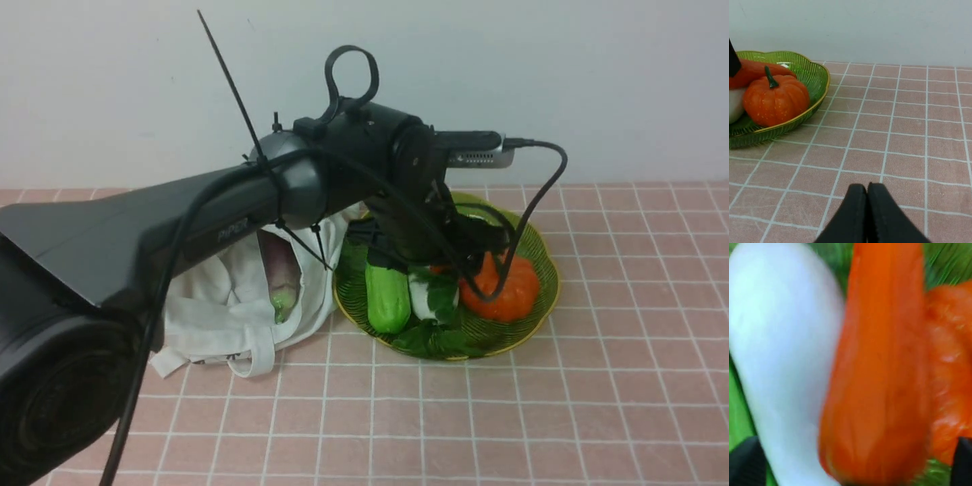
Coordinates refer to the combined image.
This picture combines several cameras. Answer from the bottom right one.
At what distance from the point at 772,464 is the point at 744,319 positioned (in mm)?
58

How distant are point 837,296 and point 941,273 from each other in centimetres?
8.2

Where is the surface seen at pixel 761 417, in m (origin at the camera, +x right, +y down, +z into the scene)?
(-0.034, 0.020, 0.141)

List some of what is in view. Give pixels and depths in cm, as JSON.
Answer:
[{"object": "white vegetable", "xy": [782, 344], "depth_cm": 14.0}, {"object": "orange carrot", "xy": [875, 384], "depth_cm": 10.4}]

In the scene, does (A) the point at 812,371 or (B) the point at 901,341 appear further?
(A) the point at 812,371

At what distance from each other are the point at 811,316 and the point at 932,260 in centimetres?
9.5

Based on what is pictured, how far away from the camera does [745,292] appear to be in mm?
142

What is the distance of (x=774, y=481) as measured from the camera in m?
0.15

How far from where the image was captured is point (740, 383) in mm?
149

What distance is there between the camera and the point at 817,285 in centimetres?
14.6

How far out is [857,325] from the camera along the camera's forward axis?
0.11 meters

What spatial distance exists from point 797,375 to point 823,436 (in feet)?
0.10

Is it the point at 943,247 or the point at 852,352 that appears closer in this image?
the point at 852,352

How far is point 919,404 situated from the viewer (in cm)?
10.7

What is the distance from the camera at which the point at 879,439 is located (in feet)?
0.33

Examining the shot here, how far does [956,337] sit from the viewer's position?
0.15m

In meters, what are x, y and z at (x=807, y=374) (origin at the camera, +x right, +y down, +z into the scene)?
(-0.016, 0.004, 0.140)
